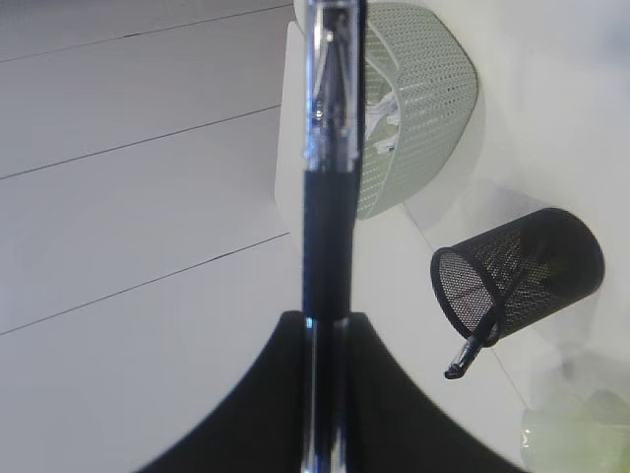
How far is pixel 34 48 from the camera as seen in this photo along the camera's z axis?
1418mm

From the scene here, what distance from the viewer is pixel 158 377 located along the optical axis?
1.02m

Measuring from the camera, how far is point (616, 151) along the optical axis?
1.077ft

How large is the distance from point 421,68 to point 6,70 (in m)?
1.39

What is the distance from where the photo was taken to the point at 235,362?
1048 millimetres

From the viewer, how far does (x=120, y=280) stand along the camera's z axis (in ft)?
3.65

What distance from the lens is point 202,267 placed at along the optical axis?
3.763 feet

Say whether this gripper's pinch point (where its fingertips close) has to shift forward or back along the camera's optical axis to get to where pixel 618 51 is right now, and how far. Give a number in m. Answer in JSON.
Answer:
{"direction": "forward", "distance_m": 0.184}

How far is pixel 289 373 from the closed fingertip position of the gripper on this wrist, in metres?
0.03

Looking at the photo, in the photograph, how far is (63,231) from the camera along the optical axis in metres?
1.16

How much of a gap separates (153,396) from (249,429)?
3.396 feet

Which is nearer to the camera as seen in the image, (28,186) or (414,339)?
(414,339)

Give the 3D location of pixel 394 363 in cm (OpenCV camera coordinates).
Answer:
(1.5, 2.7, 9.3)

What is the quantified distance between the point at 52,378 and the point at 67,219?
1.228 ft

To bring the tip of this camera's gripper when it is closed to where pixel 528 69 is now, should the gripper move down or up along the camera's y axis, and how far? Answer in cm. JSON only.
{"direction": "up", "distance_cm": 14.8}

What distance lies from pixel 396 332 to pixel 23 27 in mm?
1420

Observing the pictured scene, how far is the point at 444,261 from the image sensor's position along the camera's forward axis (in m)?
0.41

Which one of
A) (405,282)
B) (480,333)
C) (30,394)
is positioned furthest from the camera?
(30,394)

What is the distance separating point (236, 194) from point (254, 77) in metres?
0.43

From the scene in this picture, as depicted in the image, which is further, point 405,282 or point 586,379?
point 405,282

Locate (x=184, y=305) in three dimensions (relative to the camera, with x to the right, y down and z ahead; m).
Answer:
(-0.295, 0.193, 1.097)

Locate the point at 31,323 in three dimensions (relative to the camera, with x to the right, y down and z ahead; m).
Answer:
(-0.608, 0.220, 1.045)

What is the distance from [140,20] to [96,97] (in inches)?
13.23

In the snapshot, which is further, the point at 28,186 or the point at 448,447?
the point at 28,186

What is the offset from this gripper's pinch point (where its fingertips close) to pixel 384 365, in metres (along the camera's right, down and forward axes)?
(0.011, -0.005, -0.029)

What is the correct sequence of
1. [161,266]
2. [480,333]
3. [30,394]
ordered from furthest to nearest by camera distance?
[161,266], [30,394], [480,333]

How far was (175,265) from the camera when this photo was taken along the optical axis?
1.14 meters
